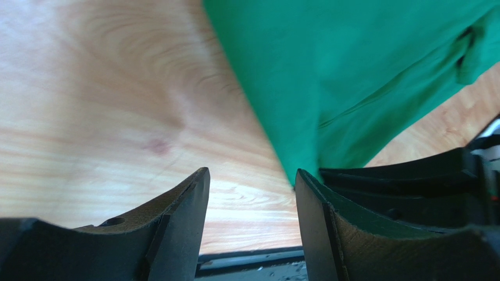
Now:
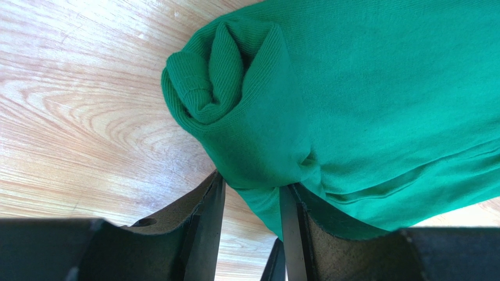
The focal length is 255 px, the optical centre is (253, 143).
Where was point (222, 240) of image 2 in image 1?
[224, 190]
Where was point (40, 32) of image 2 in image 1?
out of view
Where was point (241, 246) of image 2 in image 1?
[241, 196]
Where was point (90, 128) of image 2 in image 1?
[102, 48]
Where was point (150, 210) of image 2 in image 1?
[156, 157]
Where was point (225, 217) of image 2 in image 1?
[227, 159]
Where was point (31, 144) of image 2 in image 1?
[35, 72]
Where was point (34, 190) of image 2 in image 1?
[32, 140]
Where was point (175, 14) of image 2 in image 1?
out of view
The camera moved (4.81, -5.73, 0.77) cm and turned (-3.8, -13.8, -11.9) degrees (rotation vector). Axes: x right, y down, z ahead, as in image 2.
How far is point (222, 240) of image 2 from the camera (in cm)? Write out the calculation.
Match in image 1: (224, 190)
Lens distortion: small
Without the rotation = (224, 190) rotated by (3.8, 13.8, 11.9) degrees = (278, 172)
Shift in y = 172 - 240 = -68 px
Pixels from centre = 172 - 143 = 29 px
Depth = (focal length * move down - pixels from centre * move ahead) / shift = (255 * (-5.73) - 29 * 0.77) / (-68) = (-1461.15 - 22.33) / (-68) = -1483.48 / (-68) = 21.8 cm
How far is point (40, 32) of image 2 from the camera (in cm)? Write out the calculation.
Match in image 1: out of view, so can't triangulate
Estimated depth ≈ 9.1 cm
